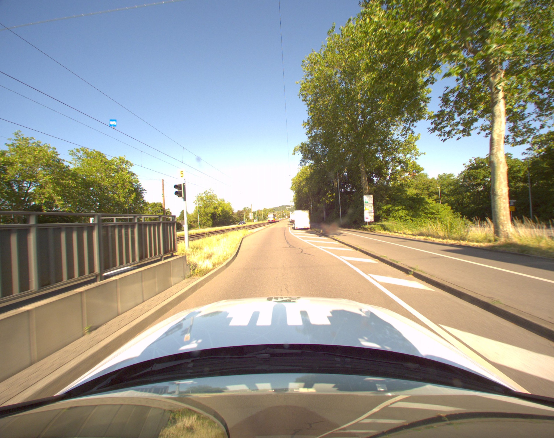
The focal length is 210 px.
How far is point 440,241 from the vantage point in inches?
366

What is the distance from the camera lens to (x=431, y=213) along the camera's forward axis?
17.6m

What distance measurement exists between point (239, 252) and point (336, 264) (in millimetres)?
4805

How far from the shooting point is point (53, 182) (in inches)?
878

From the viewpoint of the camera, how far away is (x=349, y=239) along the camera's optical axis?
1277 cm

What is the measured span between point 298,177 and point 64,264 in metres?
55.7

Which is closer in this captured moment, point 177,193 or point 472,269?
point 472,269

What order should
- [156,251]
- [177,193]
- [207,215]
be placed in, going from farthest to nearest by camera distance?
[207,215] > [177,193] > [156,251]

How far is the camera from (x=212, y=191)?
7535 cm

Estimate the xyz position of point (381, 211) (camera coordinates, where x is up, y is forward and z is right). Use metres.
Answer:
(0.57, 18.15, 8.82)

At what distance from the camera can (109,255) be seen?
3152 mm

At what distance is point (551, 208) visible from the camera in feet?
81.0

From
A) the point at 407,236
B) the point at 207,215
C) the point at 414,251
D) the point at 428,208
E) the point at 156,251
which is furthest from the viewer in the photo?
the point at 207,215

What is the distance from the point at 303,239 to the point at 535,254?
10.6m

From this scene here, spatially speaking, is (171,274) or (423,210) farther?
(423,210)

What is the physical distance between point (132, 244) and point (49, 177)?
36001 mm

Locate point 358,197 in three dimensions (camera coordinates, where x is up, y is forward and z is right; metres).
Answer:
(2.18, 22.10, 8.33)

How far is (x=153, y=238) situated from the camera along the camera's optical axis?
163 inches

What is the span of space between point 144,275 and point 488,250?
9.79 metres

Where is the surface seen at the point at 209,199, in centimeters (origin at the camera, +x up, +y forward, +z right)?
(633, 7262, -2495)

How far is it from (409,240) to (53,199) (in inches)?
1467

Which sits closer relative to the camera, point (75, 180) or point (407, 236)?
point (407, 236)

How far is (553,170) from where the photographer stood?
24.5 meters
